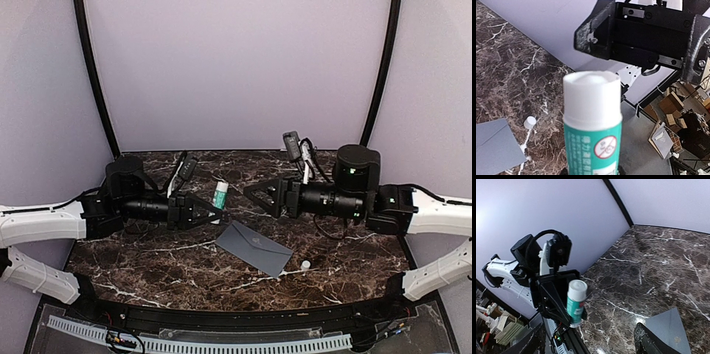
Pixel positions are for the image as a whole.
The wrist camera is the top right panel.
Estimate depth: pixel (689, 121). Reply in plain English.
Around 3253mm.
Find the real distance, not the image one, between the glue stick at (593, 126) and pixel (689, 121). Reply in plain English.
Roughly 3825mm in a straight line.
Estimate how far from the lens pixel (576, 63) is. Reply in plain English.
Its depth is about 776mm.
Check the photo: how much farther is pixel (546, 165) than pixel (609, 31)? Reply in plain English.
About 182mm.
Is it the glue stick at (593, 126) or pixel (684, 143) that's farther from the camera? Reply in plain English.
Pixel (684, 143), I'd say.
